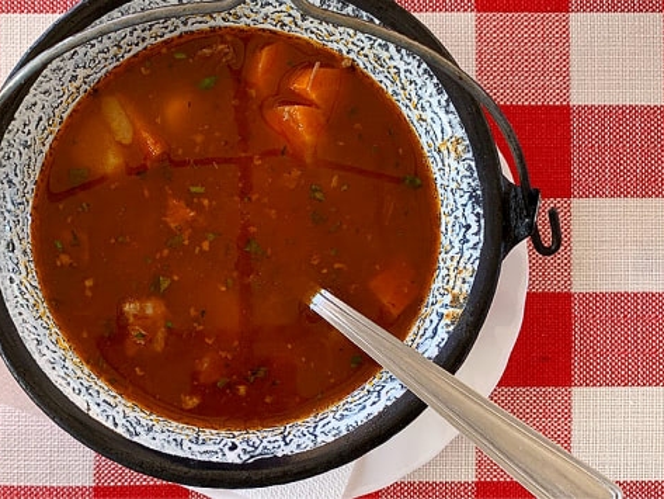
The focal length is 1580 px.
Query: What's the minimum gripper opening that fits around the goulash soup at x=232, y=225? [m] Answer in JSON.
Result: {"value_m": 0.149}
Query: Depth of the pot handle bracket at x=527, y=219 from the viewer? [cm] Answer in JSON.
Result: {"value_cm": 53.8}
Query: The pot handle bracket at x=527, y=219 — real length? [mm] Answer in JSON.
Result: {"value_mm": 31}
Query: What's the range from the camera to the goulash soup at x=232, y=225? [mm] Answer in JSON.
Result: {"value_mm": 586}
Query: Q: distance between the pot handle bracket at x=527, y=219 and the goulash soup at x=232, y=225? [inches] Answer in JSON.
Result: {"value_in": 4.4}
